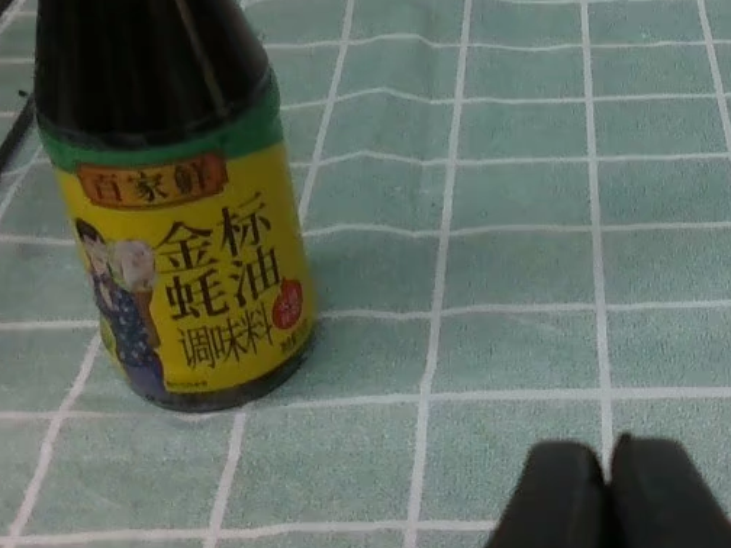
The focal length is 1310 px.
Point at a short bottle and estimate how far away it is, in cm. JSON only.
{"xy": [166, 131], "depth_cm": 30.5}
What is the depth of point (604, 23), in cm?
54.0
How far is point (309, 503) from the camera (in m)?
0.33
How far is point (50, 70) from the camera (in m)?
0.30
